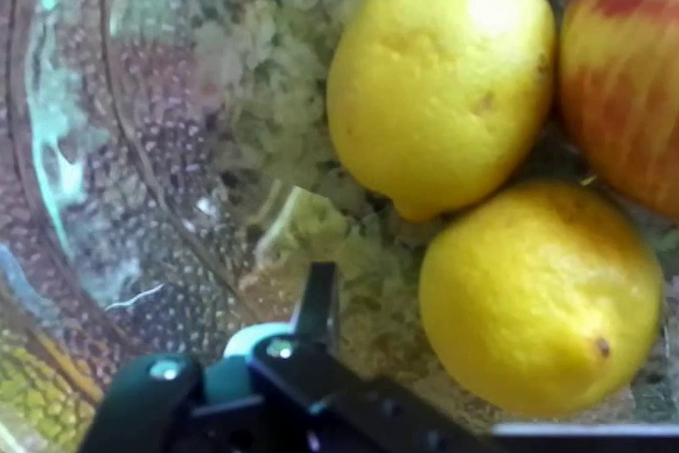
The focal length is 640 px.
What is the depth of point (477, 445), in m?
0.084
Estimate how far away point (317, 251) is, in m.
0.221
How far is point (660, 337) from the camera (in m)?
0.231
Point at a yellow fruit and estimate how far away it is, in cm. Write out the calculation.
Pixel: (444, 59)
Opposite edges: (358, 11), (531, 145)
Apparent size = √((531 − 358)² + (145 − 11)²) = 219 px
Real size ≈ 5.3 cm
Depth = focal length × real size / apparent size = 640 × 5.3 / 219 = 15.5 cm
